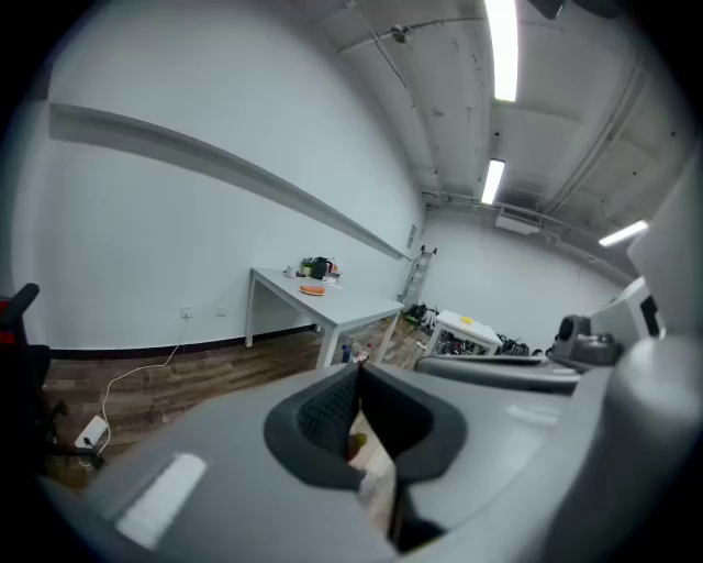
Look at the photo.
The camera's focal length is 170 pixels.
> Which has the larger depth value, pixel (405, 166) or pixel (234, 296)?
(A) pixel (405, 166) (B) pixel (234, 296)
A
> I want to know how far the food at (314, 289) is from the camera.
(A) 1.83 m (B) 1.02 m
B
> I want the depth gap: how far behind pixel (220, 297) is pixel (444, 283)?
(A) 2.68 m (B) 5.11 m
A
